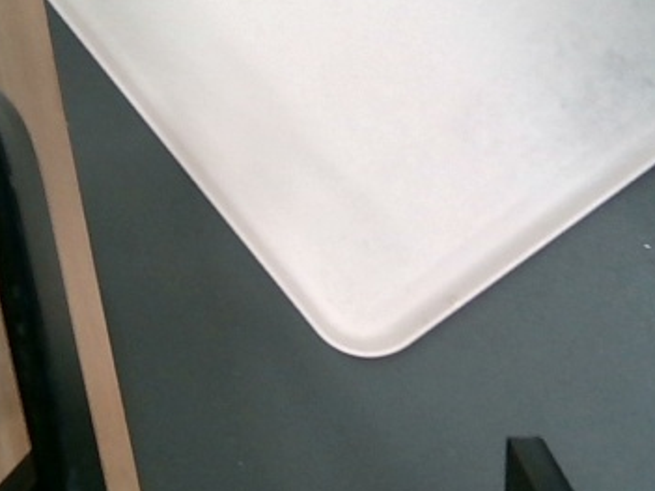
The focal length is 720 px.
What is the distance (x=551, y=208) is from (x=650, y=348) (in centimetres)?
9.6

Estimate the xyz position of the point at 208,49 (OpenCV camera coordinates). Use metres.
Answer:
(-0.063, -0.104, 0.375)

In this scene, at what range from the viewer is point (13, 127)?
12.5 centimetres

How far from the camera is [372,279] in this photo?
1.300 feet

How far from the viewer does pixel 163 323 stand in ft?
1.351

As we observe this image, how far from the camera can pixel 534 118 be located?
37.1 cm

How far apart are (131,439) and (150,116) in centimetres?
19.0

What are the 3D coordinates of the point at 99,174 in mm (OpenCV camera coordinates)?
(-125, -39, 395)

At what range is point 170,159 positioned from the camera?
1.281 feet

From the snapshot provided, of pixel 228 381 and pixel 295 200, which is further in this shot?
pixel 228 381

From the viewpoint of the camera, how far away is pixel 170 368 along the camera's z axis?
0.417 m

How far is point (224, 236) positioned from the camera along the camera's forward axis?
398 mm

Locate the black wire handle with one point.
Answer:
[34, 318]

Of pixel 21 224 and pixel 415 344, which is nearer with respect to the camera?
pixel 21 224

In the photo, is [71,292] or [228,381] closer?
[71,292]

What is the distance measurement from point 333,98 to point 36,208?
267mm

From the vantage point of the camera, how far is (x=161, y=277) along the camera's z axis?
40.6 centimetres

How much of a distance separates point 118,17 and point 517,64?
0.211 metres
